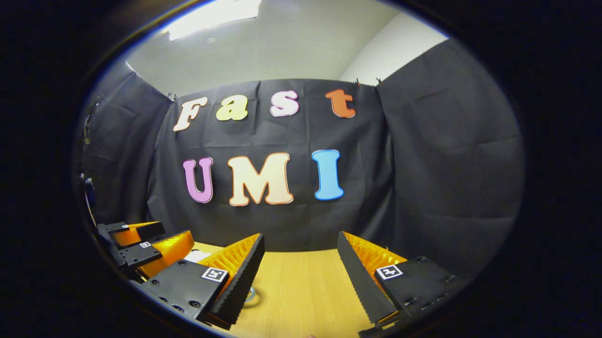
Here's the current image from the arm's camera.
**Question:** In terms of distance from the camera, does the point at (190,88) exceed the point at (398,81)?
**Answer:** yes

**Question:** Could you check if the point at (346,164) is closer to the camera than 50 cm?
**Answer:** no

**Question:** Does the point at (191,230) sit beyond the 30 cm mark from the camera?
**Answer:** yes

